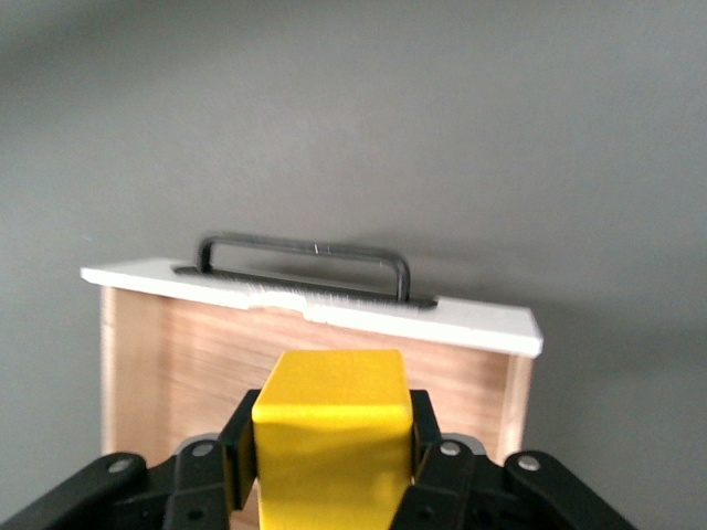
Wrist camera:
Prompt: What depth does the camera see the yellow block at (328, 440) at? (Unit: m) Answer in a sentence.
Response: The camera sees the yellow block at (328, 440) at a depth of 0.121 m.

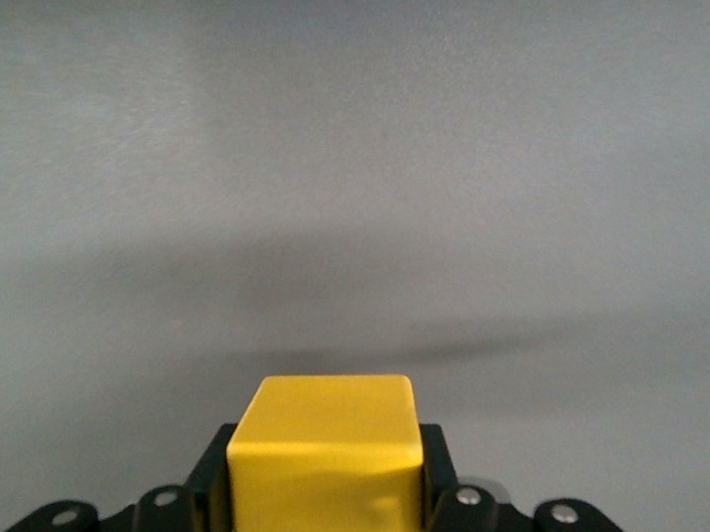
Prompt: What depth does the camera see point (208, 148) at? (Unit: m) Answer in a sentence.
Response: The camera sees point (208, 148) at a depth of 0.230 m.

